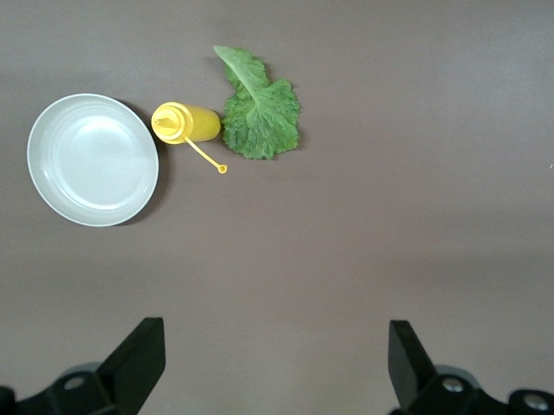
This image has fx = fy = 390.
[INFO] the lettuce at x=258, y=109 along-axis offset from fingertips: 15.9 inches
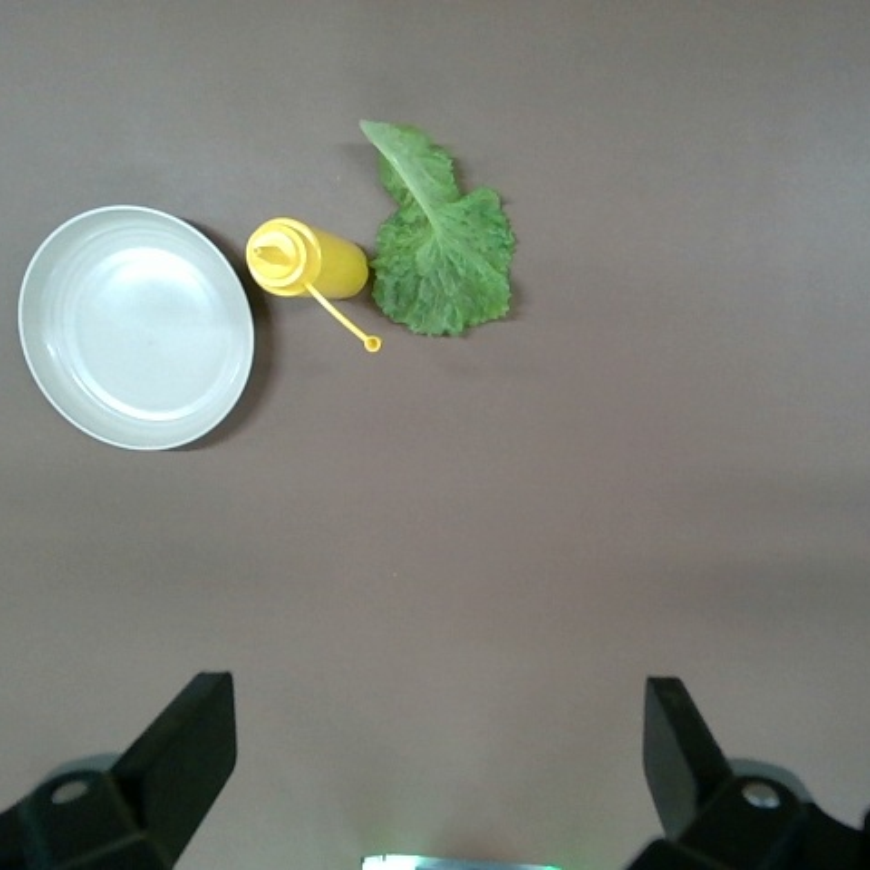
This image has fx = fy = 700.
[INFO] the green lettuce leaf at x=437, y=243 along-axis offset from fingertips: 15.9 inches
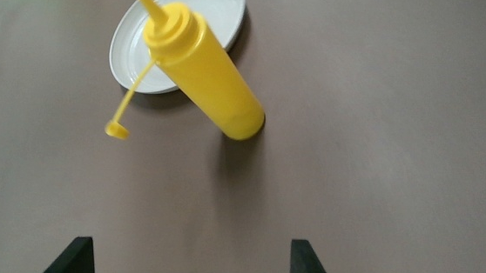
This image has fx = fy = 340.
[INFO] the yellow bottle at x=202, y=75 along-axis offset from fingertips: 3.2 inches
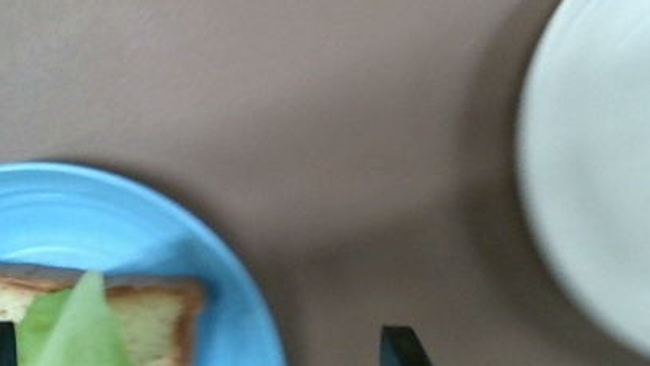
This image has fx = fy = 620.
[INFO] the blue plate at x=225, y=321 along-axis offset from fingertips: 3.4 inches
